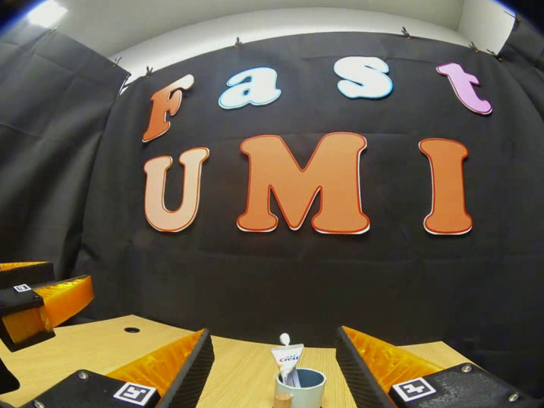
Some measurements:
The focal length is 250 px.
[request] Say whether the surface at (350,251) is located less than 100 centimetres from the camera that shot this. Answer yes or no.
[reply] yes
